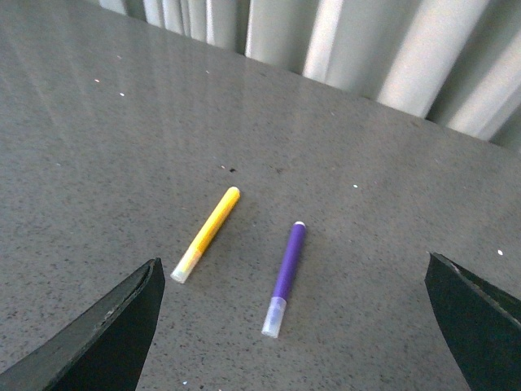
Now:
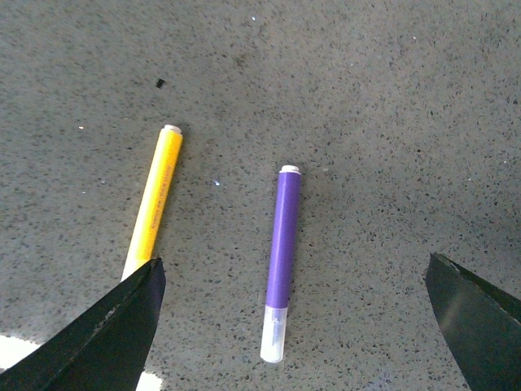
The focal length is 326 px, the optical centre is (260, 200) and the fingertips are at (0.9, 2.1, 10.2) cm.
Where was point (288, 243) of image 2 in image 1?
[293, 262]
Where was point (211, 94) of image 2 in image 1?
[259, 181]
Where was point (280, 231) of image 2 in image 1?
[289, 252]
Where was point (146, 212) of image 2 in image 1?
[207, 227]
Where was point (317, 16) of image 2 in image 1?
[323, 162]
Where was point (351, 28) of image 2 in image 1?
[341, 170]
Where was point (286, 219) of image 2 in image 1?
[294, 248]
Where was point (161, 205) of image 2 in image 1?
[217, 226]
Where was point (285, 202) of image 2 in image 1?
[294, 239]
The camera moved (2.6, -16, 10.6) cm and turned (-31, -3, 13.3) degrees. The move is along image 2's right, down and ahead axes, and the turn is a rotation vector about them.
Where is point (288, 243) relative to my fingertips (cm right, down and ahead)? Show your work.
Match in image 1: (293, 262)
Lens distortion: small
With the camera's turn undone = (293, 262) rotated by (31, 3, -13.3) degrees = (305, 69)
Disparity in y = 69 - 243 = -174 px
Pixels from centre = 69 - 200 = -131 px
Depth = (focal length * move down - pixels from centre * move ahead) / disparity = (326 * (-16) - (-131) * 10.6) / (-174) = (-5216 - (-1388.6)) / (-174) = -3827.4 / (-174) = 22.0 cm
Right of the camera = (x - centre x) * depth / focal length = (288 - 260) * 22.0 / 326 = 1.9 cm
Down from the camera = (y - centre y) * depth / focal length = (243 - 200) * 22.0 / 326 = 2.9 cm
Offset = (right, down, depth) - fingertips = (1.9, 2.9, 22.0) - (0.9, 2.1, 10.2) = (1.0, 0.8, 11.8) cm
If I closed now, would that point be between the fingertips? no
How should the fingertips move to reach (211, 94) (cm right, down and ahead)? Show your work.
Match in image 1: (259, 181)
Lens distortion: small
With the camera's turn undone = (259, 181) rotated by (31, 3, -13.3) degrees = (249, -22)
Disparity in y = -22 - 94 = -116 px
Pixels from centre = -22 - 200 = -222 px
Depth = (focal length * move down - pixels from centre * move ahead) / disparity = (326 * (-16) - (-222) * 10.6) / (-116) = (-5216 - (-2353.2)) / (-116) = -2862.8 / (-116) = 24.7 cm
Right of the camera = (x - centre x) * depth / focal length = (211 - 260) * 24.7 / 326 = -3.7 cm
Down from the camera = (y - centre y) * depth / focal length = (94 - 200) * 24.7 / 326 = -8.0 cm
Offset = (right, down, depth) - fingertips = (-3.7, -8.0, 24.7) - (0.9, 2.1, 10.2) = (-4.6, -10.1, 14.5) cm
If I closed now, would that point be between the fingertips? no
